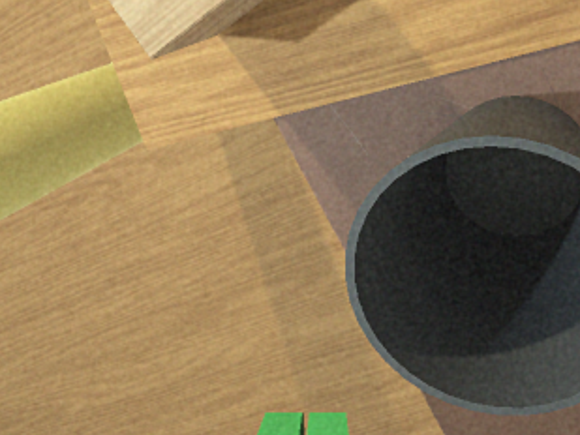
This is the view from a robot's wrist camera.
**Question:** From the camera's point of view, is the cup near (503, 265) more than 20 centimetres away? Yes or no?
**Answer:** Yes

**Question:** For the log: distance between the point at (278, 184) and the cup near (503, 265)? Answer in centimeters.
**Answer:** Straight line: 78.5 centimetres.

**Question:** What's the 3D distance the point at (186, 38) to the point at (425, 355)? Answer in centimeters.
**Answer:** Around 14.6 centimetres, point to point.

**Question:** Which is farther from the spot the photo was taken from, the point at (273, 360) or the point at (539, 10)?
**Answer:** Looks like the point at (273, 360).

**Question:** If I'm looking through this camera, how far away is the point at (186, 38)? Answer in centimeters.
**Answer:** 27.3 centimetres.

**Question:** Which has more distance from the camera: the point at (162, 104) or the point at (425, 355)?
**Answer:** That's the point at (162, 104).

